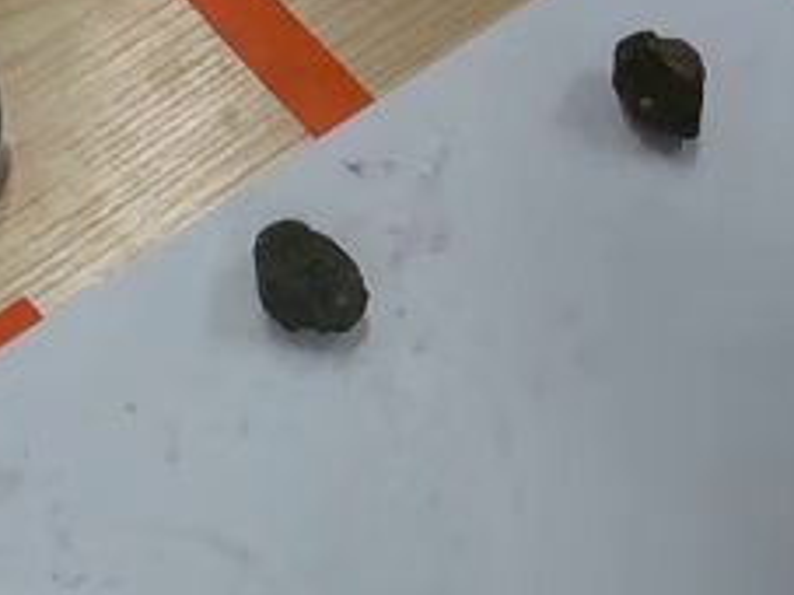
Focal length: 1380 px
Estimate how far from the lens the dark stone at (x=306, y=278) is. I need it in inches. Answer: The camera is 12.4 inches from the dark stone at (x=306, y=278).
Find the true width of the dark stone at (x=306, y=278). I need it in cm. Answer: Best guess: 2.4 centimetres.
